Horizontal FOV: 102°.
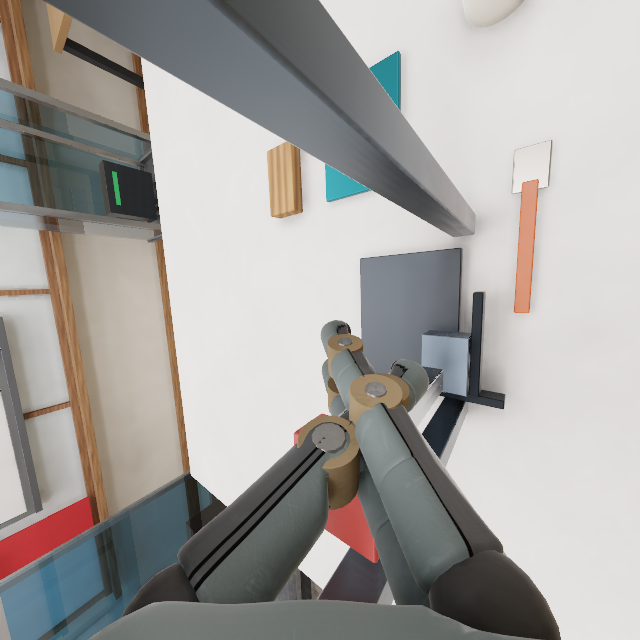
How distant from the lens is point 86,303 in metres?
2.289

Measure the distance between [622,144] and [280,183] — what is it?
47.8 centimetres

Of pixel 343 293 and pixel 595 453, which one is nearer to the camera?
pixel 595 453

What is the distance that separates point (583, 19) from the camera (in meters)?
0.271

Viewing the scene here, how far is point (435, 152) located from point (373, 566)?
46.6cm

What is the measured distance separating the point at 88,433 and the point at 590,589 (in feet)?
10.113

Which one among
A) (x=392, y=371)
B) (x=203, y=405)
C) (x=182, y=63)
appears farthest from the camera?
(x=203, y=405)

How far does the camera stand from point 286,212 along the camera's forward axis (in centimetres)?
52.4

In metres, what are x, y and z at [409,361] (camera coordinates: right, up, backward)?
(0.035, -0.016, -0.100)

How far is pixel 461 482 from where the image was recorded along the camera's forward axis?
0.409 metres

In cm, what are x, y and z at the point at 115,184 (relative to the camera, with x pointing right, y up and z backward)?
(-164.4, 108.9, -206.6)

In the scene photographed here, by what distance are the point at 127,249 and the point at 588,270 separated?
124.84 inches

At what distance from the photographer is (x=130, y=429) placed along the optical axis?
260.3cm

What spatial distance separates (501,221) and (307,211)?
33.6 cm

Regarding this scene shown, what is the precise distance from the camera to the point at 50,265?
6.782ft

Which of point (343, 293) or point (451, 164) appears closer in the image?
point (451, 164)

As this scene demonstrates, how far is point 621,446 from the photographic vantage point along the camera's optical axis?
11.63 inches

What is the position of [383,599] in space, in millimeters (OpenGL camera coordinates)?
(37, -161, -148)

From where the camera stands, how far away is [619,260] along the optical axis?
27.8 cm

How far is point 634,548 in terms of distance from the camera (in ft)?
0.984

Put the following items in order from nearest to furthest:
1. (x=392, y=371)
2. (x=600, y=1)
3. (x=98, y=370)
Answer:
(x=392, y=371)
(x=600, y=1)
(x=98, y=370)

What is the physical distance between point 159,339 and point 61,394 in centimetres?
86.1

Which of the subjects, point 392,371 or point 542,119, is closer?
point 392,371
